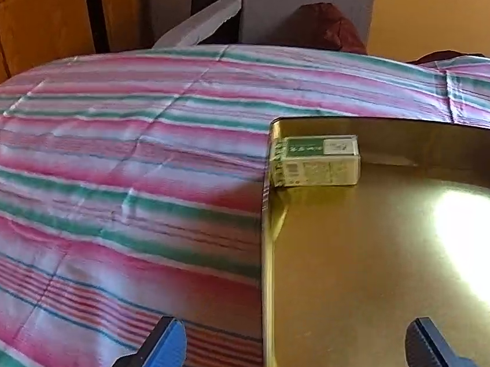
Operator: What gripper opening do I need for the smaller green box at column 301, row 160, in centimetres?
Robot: 4.2 cm
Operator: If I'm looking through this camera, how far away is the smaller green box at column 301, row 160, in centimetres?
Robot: 28.5 cm
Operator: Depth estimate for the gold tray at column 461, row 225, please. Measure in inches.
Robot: 11.4 in
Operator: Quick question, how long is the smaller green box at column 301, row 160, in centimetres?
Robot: 7.3 cm
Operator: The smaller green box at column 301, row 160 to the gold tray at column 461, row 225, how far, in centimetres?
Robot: 15.2 cm
